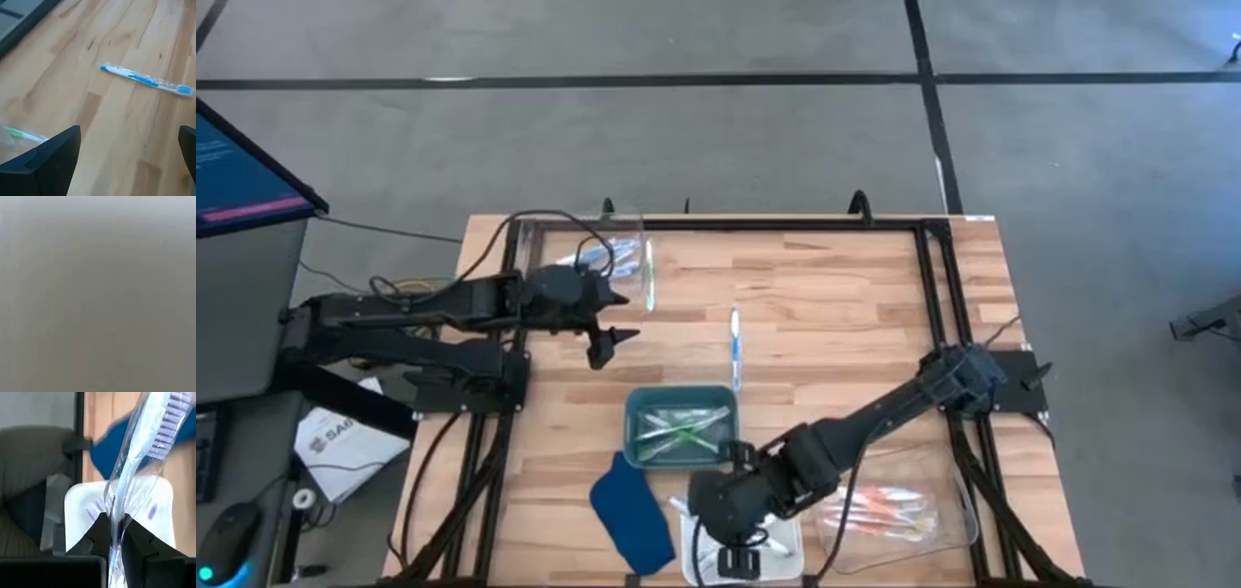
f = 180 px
[request] Okay, the surface at (33, 140) versus the blue brush seen at (148, 80): which one's closer to the camera?
[reply] surface at (33, 140)
[request] What's the as-the-crow-flies distance from the blue brush seen at (148, 80) to the surface at (116, 131) (mm)? Number only.
[reply] 121
[request] How far into the scene is the surface at (165, 64), counting from the camera (mm)? Number only.
[reply] 369
[request] Report the depth value at the surface at (172, 64). Use mm. Number only.
[reply] 367
[request] Range to the surface at (116, 131) (mm)? Number only.
[reply] 294
[request] So how far away from us is the surface at (100, 131) in this picture (mm)? Number only.
[reply] 295
